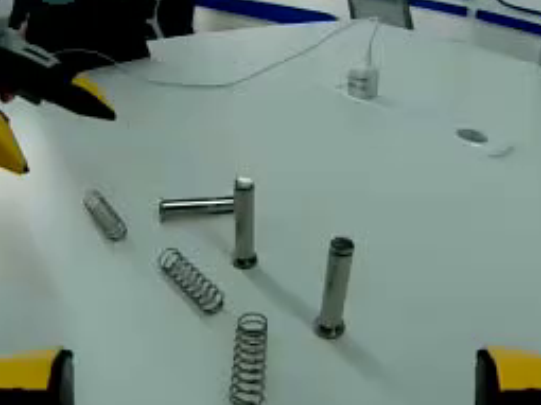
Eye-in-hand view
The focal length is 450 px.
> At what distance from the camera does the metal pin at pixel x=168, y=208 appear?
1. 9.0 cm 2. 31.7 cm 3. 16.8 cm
2
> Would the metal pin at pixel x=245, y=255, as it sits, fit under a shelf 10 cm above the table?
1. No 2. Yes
2
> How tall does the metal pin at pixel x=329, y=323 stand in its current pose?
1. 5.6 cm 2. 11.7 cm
1
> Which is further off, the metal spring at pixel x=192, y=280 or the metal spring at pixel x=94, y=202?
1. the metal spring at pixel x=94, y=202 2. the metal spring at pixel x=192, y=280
1
